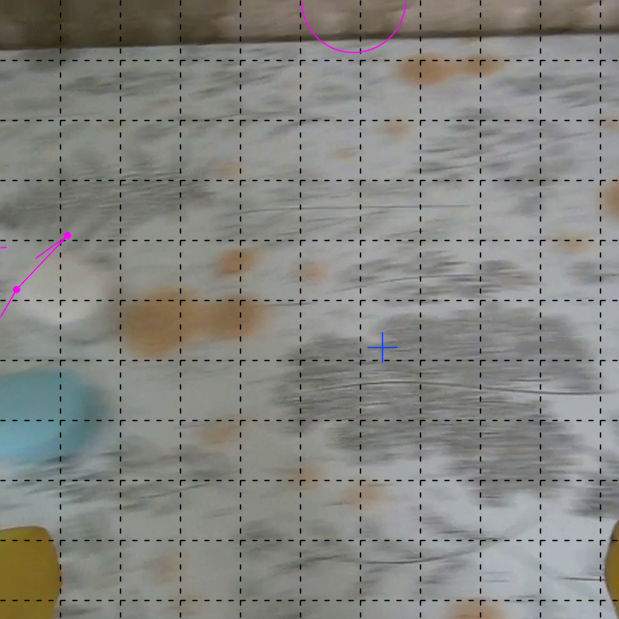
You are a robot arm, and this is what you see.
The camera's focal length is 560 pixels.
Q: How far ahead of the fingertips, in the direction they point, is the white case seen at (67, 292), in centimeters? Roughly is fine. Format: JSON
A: {"answer_cm": 21}
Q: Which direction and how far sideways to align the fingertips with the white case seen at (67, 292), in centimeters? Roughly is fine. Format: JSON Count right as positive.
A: {"right_cm": -14}
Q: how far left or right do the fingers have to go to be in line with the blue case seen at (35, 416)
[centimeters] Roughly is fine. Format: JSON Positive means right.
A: {"right_cm": -13}
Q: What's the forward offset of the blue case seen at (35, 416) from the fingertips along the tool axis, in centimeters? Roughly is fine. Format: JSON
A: {"answer_cm": 15}
